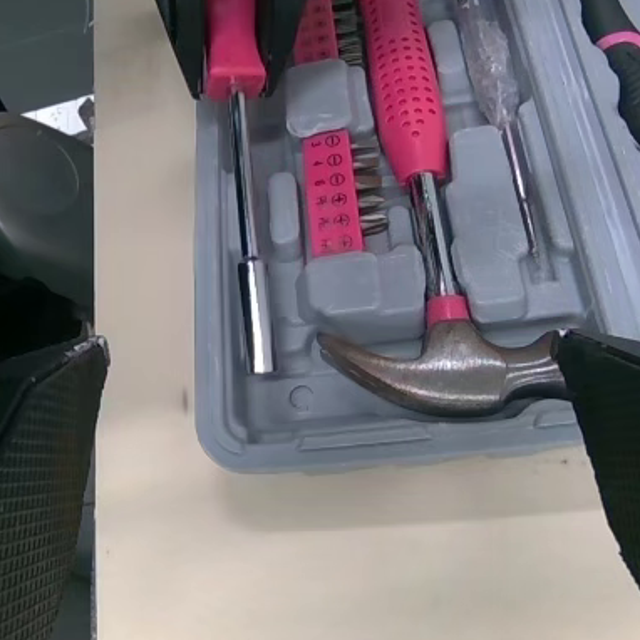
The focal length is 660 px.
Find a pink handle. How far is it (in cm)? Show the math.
Position in the image: (407, 104)
Opposite edges: (368, 72), (433, 62)
Apparent size = √((433 - 368)² + (72 - 62)²) = 66 px
Physical size ≈ 2.2 cm
Distance from the camera = focal length · physical size / apparent size = 660 · 2.2 / 66 = 22.0 cm
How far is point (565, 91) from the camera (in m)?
0.20
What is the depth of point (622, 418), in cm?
8.3
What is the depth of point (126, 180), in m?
0.26
